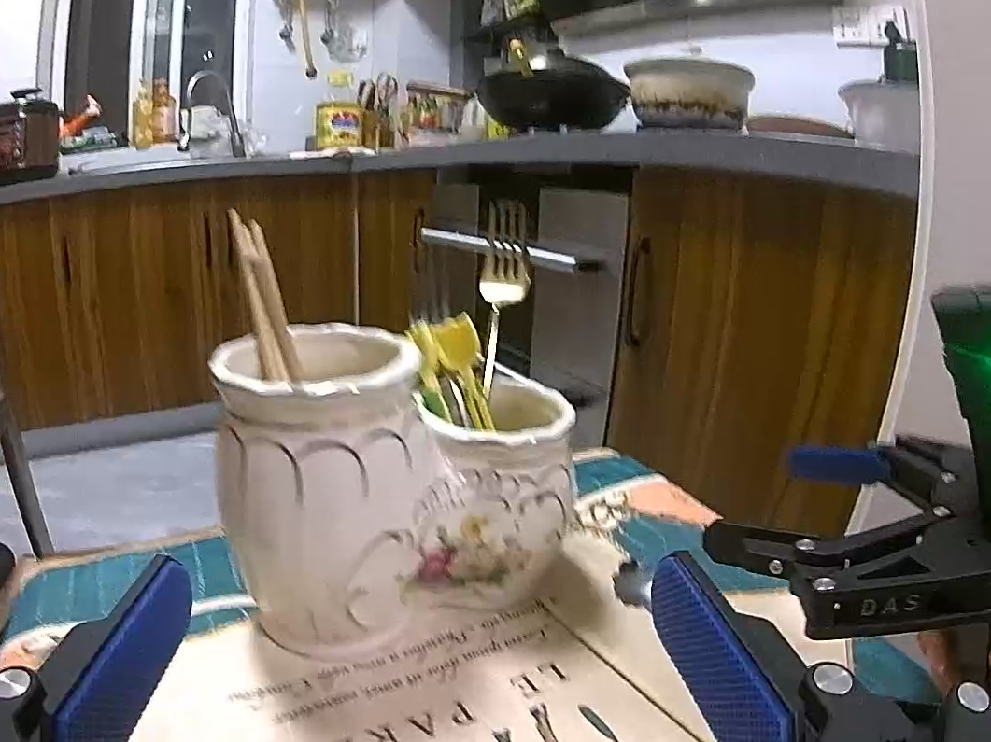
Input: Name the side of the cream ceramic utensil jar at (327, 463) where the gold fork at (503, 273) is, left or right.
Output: right
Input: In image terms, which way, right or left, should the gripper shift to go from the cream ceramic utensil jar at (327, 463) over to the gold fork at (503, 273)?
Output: right
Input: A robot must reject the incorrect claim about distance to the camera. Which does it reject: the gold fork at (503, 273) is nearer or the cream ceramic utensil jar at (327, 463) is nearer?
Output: the gold fork is nearer
